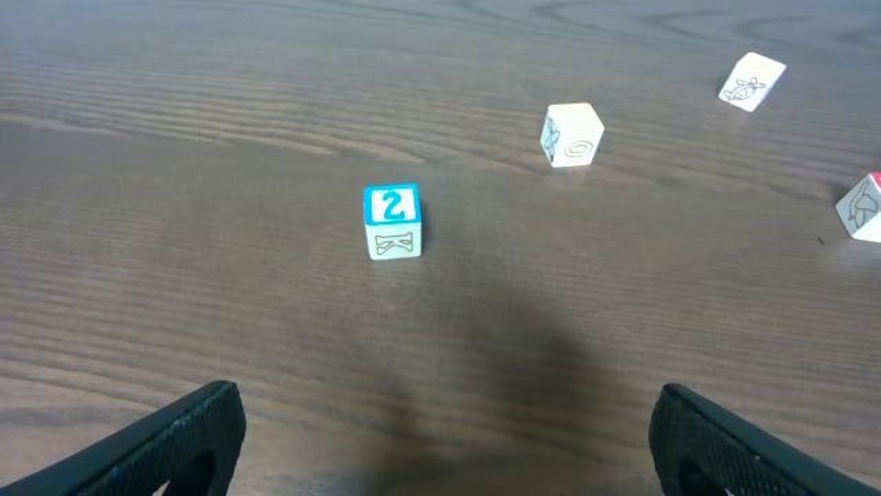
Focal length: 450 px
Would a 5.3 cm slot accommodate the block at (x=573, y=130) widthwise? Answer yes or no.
Yes
